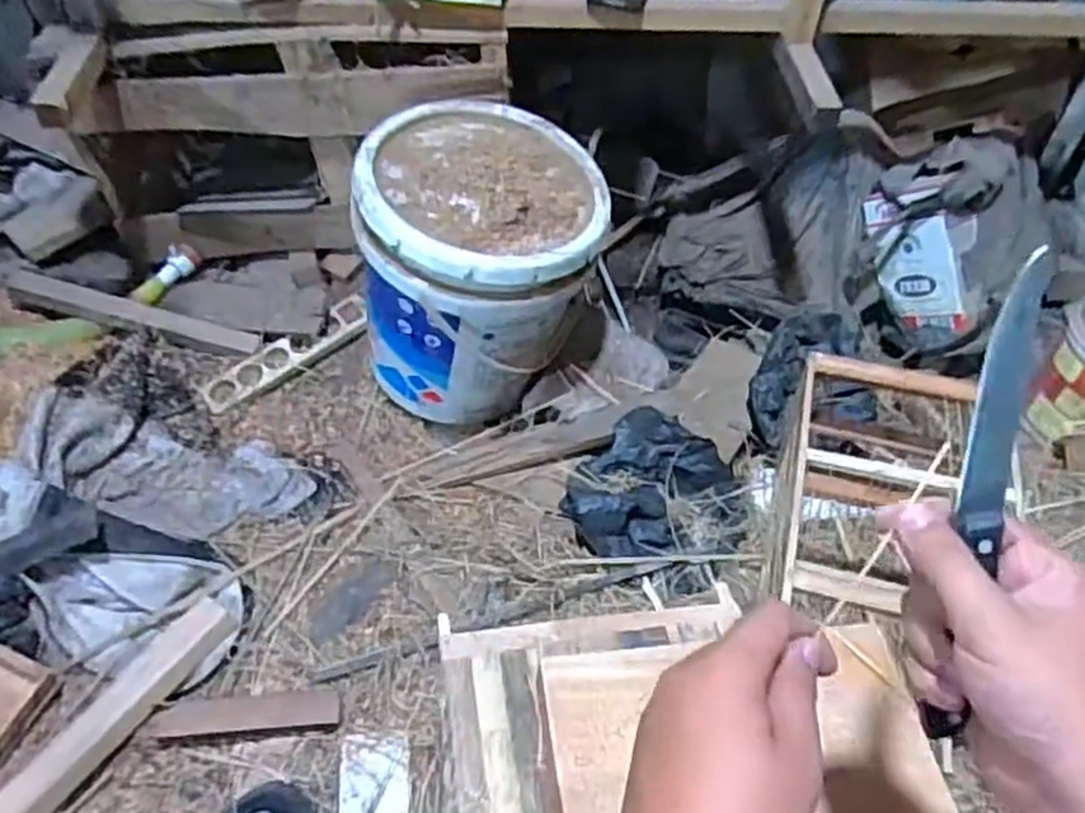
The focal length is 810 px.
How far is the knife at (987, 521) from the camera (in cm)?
37.1
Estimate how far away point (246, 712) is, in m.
0.852
